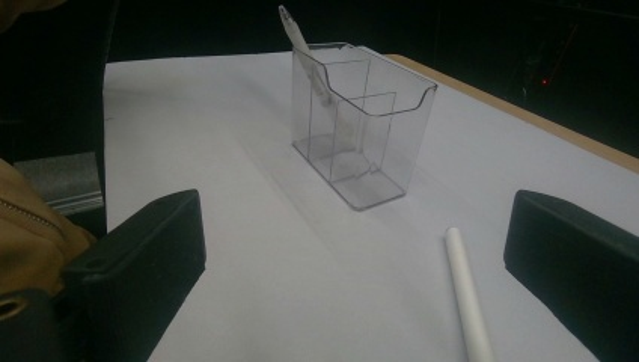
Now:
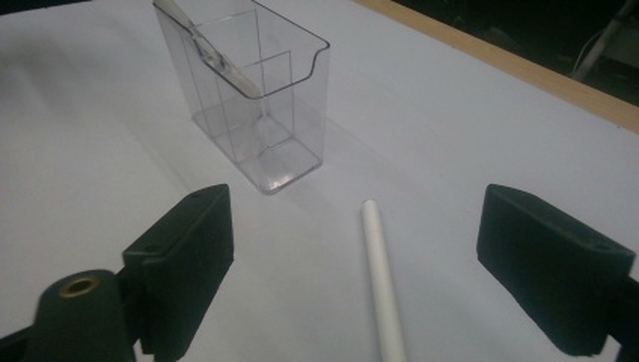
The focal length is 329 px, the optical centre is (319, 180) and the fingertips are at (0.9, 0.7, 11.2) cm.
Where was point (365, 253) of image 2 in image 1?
[449, 271]
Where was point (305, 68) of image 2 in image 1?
[412, 102]
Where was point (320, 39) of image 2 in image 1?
[430, 82]
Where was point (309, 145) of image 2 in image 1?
[395, 178]
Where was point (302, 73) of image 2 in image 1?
[408, 106]
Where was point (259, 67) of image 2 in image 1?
[362, 101]
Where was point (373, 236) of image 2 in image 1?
[458, 256]
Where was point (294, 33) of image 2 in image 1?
[404, 77]
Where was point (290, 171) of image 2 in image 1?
[377, 195]
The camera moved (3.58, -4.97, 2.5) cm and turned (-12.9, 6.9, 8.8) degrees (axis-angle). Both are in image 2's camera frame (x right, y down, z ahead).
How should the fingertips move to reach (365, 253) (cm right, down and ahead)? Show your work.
Same point in image 1: (449, 271)
Lens distortion: small
Corrected for the turn = (449, 271) rotated by (12.9, -6.9, -8.8) degrees = (408, 177)
Shift in y = 177 - 253 = -76 px
Pixels from centre = 177 - 180 = -3 px
Depth = (focal length * move down - pixels from centre * move ahead) / shift = (329 * (-4.97) - (-3) * 2.5) / (-76) = (-1635.13 - (-7.5)) / (-76) = -1627.63 / (-76) = 21.4 cm
Right of the camera = (x - centre x) * depth / focal length = (365 - 319) * 21.4 / 329 = 3.0 cm
Down from the camera = (y - centre y) * depth / focal length = (253 - 180) * 21.4 / 329 = 4.7 cm
Offset = (right, down, depth) - fingertips = (3.0, 4.7, 21.4) - (0.9, 0.7, 11.2) = (2.1, 4.0, 10.2) cm
Would closing now pinch that exact spot? no
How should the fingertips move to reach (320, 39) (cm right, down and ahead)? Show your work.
Same point in image 1: (430, 82)
Lens distortion: small
Corrected for the turn = (430, 82) rotated by (12.9, -6.9, -8.8) degrees = (373, -16)
Shift in y = -16 - 39 = -55 px
Pixels from centre = -16 - 180 = -196 px
Depth = (focal length * move down - pixels from centre * move ahead) / shift = (329 * (-4.97) - (-196) * 2.5) / (-55) = (-1635.13 - (-490)) / (-55) = -1145.13 / (-55) = 20.8 cm
Right of the camera = (x - centre x) * depth / focal length = (320 - 319) * 20.8 / 329 = 0.1 cm
Down from the camera = (y - centre y) * depth / focal length = (39 - 180) * 20.8 / 329 = -8.9 cm
Offset = (right, down, depth) - fingertips = (0.1, -8.9, 20.8) - (0.9, 0.7, 11.2) = (-0.8, -9.6, 9.6) cm
Would closing now pinch that exact spot? no
